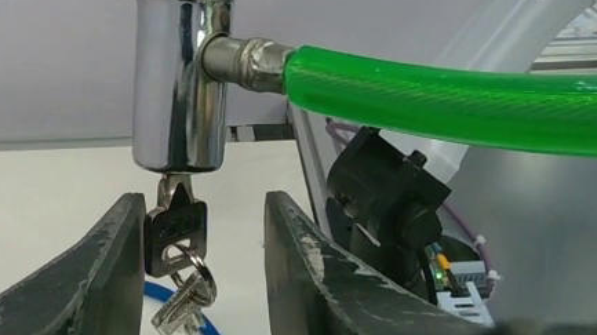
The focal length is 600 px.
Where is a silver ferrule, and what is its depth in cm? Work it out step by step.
Pixel: (177, 119)
Edge pixels: (135, 81), (223, 85)
Size in pixels = √((223 − 135)² + (85 − 81)²) = 88 px
Physical size ≈ 1.9 cm
Distance = focal length × physical size / size in pixels = 600 × 1.9 / 88 = 13.0 cm
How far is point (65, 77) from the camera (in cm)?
77.6
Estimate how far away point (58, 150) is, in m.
0.731
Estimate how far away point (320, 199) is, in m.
0.652
